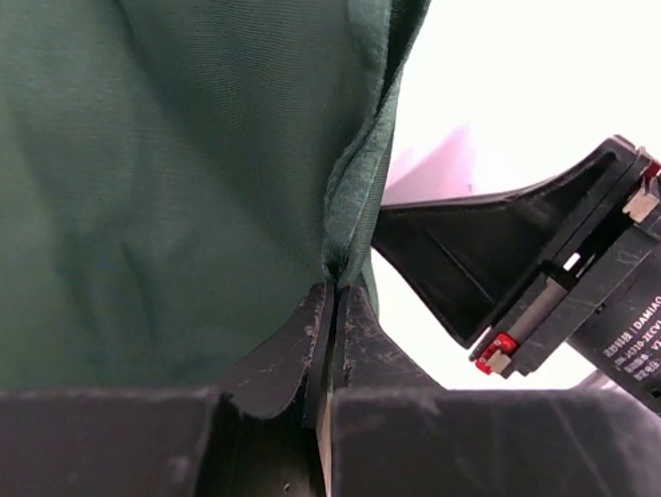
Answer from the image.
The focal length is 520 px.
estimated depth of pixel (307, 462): 0.07 meters
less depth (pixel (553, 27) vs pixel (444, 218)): Pixel (444, 218)
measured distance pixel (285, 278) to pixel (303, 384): 0.14 meters
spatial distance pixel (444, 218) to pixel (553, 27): 0.14 meters
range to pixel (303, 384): 0.08 meters
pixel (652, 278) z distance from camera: 0.18 meters
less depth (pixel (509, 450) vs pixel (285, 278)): Pixel (509, 450)
